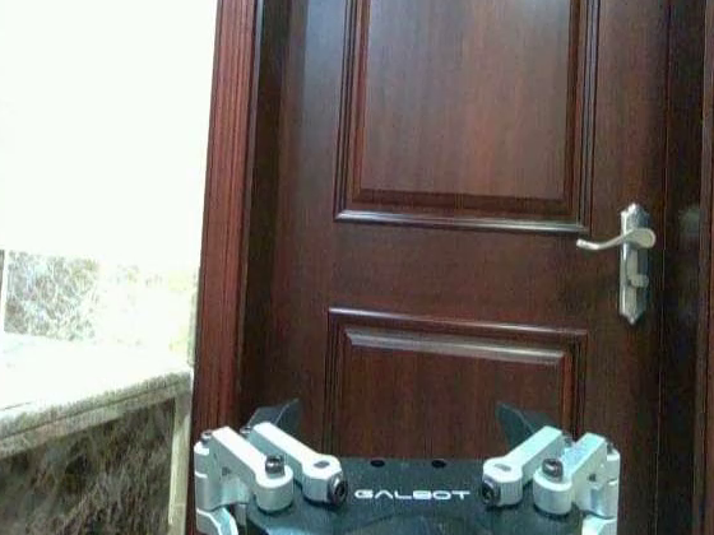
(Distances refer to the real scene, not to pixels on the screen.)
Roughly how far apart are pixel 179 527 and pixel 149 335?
23.3 cm

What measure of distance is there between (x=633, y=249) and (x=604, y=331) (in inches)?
4.27

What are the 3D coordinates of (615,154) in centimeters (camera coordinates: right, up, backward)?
(43.1, 14.1, -66.2)

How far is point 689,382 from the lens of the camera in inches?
22.01

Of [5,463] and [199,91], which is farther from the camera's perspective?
[199,91]

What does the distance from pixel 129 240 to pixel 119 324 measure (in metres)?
0.106

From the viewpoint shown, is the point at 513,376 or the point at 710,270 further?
the point at 513,376

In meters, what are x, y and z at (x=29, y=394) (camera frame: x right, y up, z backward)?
(-0.332, -0.097, -0.436)

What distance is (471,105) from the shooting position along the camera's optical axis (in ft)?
2.341

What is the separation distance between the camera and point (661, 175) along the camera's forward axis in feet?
2.112

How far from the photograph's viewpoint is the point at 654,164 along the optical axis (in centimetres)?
64.7

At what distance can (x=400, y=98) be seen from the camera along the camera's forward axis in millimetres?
738

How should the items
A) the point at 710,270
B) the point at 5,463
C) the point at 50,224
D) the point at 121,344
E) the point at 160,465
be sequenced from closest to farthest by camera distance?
the point at 5,463, the point at 710,270, the point at 160,465, the point at 121,344, the point at 50,224

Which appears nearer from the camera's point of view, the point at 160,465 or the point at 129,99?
the point at 160,465

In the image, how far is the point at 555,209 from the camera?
26.62 inches

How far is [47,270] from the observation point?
71.7 centimetres

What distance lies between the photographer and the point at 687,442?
1.816 ft

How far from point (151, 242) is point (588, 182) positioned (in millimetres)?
731

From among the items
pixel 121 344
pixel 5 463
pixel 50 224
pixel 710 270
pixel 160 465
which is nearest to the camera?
pixel 5 463

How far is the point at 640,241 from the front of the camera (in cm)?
60.3

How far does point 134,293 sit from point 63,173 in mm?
222

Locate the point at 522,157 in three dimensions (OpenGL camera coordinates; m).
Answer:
(0.284, 0.142, -0.692)

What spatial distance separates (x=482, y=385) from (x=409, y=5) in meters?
0.522
